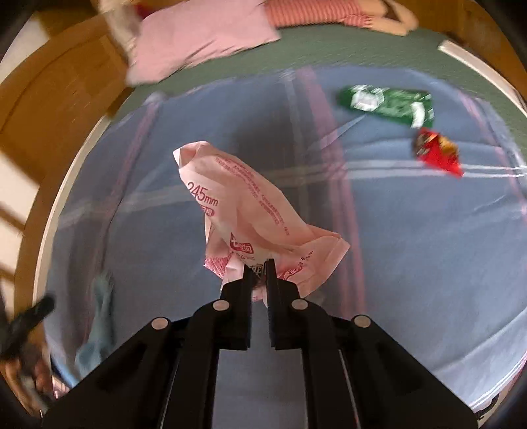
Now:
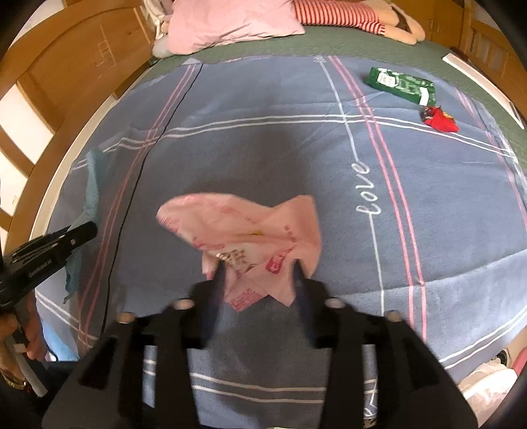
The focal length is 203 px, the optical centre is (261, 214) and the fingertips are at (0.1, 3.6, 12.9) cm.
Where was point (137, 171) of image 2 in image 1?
[103, 244]
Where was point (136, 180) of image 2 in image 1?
[103, 253]
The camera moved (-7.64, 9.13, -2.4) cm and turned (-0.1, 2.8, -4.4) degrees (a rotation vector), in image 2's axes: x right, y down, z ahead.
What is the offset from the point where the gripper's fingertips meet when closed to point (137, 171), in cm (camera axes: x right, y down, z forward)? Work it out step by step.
Same point in image 1: (103, 244)
Lens distortion: too large to triangulate
Depth by eye ~ 25.5 cm
Right of the camera ~ -18.2 cm
Down from the camera ~ -6.4 cm
From the fingertips = (right, down, depth) - fingertips = (-18.2, -6.4, 25.5) - (0.1, 3.6, 12.9) = (-18.3, -10.0, 12.6) cm
Between the fingers? no
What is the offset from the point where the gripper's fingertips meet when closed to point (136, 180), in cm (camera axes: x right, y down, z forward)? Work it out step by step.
Same point in image 1: (103, 253)
Lens distortion: too large to triangulate
Depth by eye ~ 24.7 cm
Right of the camera ~ -17.8 cm
Down from the camera ~ -4.9 cm
From the fingertips = (right, down, depth) - fingertips = (-17.8, -4.9, 24.7) - (0.1, 3.6, 12.9) = (-17.9, -8.5, 11.8) cm
Between the fingers? no
